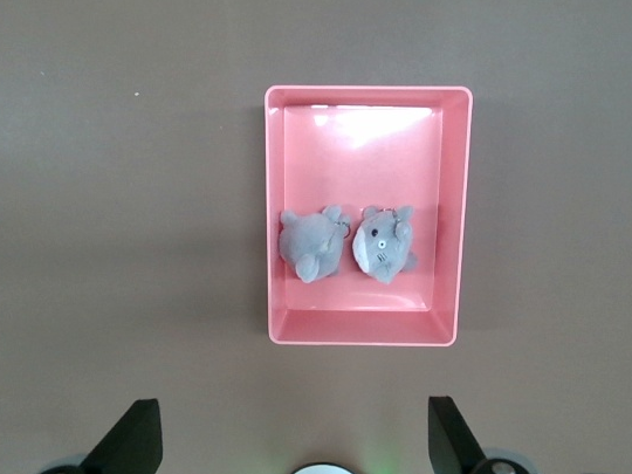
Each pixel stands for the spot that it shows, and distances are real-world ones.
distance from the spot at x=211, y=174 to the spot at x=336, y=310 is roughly 269 mm
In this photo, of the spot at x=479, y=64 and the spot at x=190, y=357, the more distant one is the spot at x=190, y=357.
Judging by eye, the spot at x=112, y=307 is 694 mm from the camera.
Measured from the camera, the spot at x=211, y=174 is 646 mm away.
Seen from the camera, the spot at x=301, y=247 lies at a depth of 587 mm.
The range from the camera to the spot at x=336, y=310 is 677 mm.
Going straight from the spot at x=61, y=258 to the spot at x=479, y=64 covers 659 mm.
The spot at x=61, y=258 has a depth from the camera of 682 mm.
